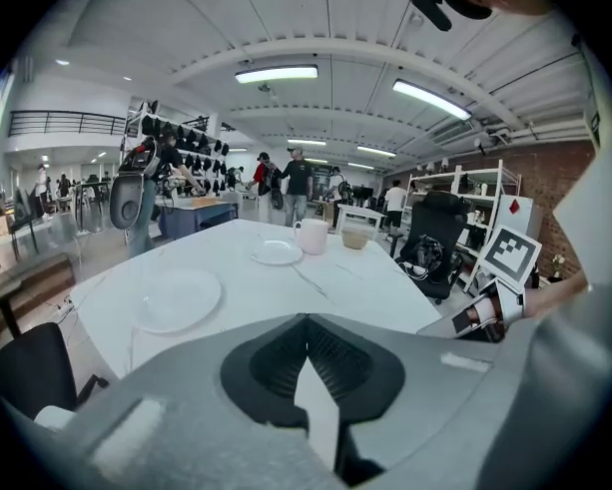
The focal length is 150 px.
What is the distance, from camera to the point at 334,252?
0.48m

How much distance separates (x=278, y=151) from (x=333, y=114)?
8.946 feet

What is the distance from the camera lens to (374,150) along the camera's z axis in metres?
3.83

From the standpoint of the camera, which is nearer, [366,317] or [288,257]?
[366,317]

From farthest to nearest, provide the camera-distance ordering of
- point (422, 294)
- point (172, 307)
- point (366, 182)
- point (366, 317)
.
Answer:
point (366, 182), point (422, 294), point (366, 317), point (172, 307)

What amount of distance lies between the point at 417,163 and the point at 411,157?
284mm

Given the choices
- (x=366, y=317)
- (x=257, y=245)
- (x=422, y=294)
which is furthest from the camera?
(x=257, y=245)

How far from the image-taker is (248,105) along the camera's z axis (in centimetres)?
267.2

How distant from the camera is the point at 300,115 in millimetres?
2865

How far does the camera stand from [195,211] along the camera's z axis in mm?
1295

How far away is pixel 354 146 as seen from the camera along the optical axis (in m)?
4.41

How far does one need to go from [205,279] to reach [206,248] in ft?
0.55

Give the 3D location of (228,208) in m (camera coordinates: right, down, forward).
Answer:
(-1.027, -0.485, 1.827)

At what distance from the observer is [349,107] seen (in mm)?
2457

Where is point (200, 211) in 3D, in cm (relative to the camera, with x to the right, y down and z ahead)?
(-109.0, -34.5, 134.6)

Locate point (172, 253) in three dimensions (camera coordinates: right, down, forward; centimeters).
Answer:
(-34.0, 2.5, 31.0)

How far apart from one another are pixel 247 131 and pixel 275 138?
1.08 m

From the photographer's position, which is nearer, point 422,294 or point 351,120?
point 422,294

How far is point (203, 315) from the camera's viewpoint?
17.2 centimetres

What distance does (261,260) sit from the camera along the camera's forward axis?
1.141 feet

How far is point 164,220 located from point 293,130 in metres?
4.51

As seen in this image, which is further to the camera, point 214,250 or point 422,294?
point 214,250

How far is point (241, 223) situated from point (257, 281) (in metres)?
0.48
